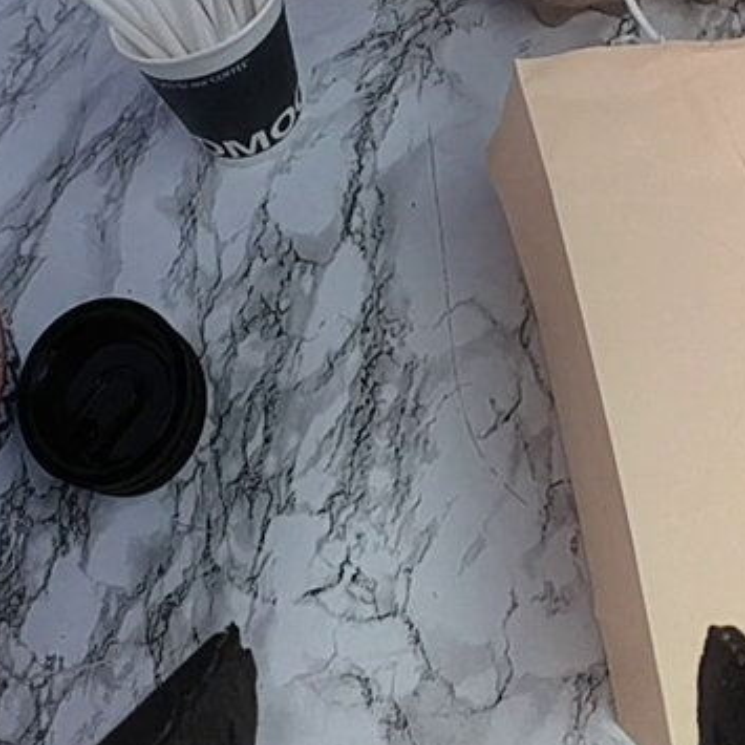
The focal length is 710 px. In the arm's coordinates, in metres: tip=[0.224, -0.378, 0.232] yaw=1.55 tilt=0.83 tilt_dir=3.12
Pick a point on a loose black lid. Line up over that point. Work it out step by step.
Loose black lid: at (110, 395)
Spot straight below the gripper: (479, 616)
Offset right in the image ~ -0.174 m
Offset up in the image ~ 0.095 m
Image right, in the arm's axes = (cos(yaw), sin(yaw)) = (cos(1.55), sin(1.55)) = (0.021, 1.000)
Image up, in the arm's axes = (-sin(yaw), cos(yaw)) = (-1.000, 0.021)
Move = offset right * image right + offset up * image up = -0.174 * (0.021, 1.000) + 0.095 * (-1.000, 0.021) = (-0.099, -0.172) m
New position = tip + move = (0.224, -0.378) + (-0.099, -0.172) = (0.125, -0.550) m
Distance to move = sqrt((-0.099)**2 + (-0.172)**2) = 0.198 m
Lined up already (within 0.02 m)? 0.198 >= 0.02, so no
